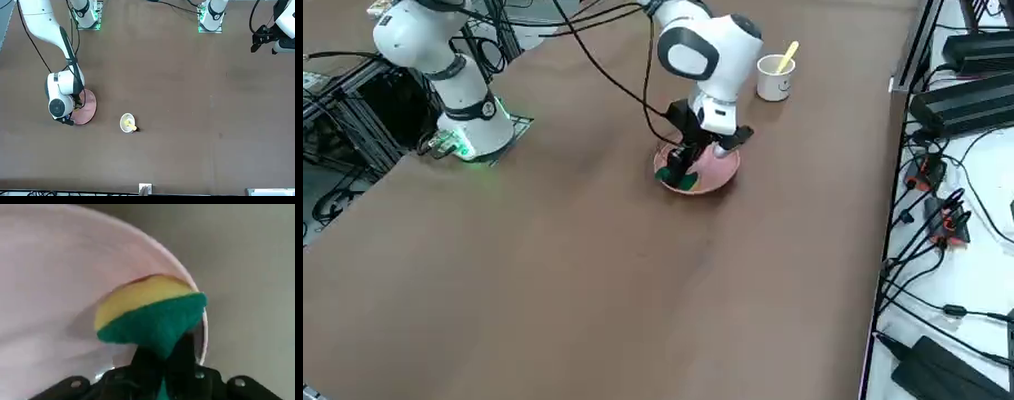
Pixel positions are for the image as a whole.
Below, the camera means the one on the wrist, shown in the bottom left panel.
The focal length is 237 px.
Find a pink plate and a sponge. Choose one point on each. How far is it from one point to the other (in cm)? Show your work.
Pink plate: at (45, 278), depth ≈ 13.2 cm
Sponge: at (149, 315), depth ≈ 13.4 cm
Gap in the image plane ≈ 6.2 cm
Depth gap = 13.4 − 13.2 = 0.2 cm
Straight-line distance = √(gap in the image plane² + depth gap²) = √(6.2² + 0.2²) = 6.2 cm
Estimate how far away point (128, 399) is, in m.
0.089
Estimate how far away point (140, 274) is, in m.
0.147
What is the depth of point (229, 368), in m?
0.222
